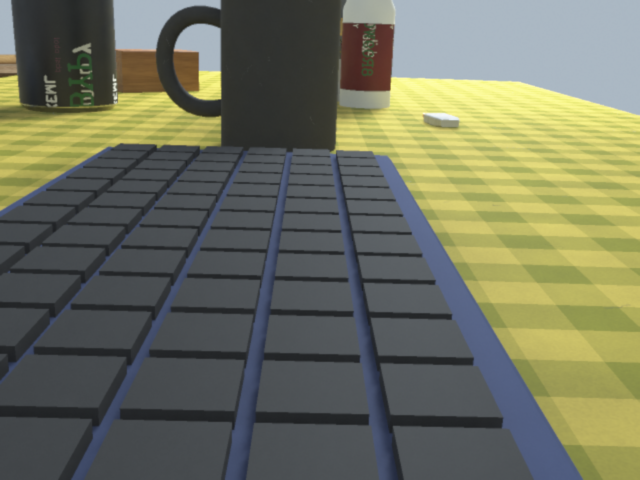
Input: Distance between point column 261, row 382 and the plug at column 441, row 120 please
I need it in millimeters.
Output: About 444 millimetres.
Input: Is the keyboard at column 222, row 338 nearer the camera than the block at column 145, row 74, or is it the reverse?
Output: That's the keyboard.
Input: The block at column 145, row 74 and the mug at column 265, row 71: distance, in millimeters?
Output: I'd say 364 millimetres.
